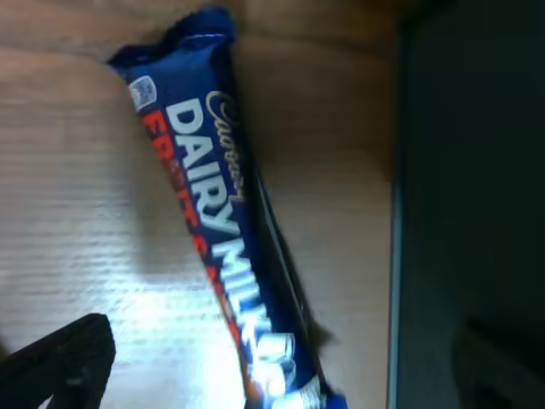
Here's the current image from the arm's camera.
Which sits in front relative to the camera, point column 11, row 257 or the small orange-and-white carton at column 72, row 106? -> I'd need a view that shows the small orange-and-white carton, and this one doesn't.
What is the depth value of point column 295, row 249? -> I'd say 0.138 metres.
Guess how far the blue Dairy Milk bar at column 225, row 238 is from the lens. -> Maybe 0.108 metres.
